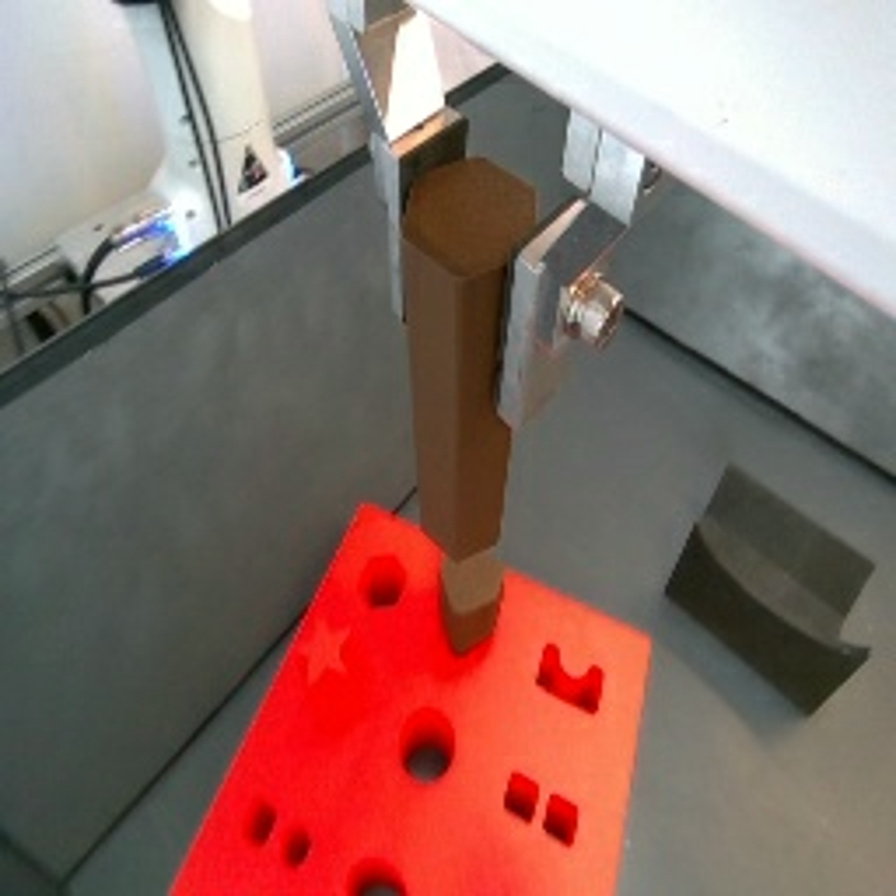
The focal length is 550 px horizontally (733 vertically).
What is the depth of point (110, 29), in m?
0.773
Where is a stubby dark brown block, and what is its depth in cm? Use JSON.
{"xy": [463, 222], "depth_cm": 12.3}
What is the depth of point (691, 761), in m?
0.389
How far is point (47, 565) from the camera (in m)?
0.349
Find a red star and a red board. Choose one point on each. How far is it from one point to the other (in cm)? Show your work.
Red star: pixel (323, 652), depth ~ 32.3 cm
Red board: pixel (379, 757), depth ~ 34.3 cm
Gap across the image ~ 6.3 cm
Depth gap = 34.3 - 32.3 = 2.0 cm
Total distance = sqrt(gap across the image**2 + depth gap**2) = sqrt(6.3**2 + 2.0**2) = 6.6 cm
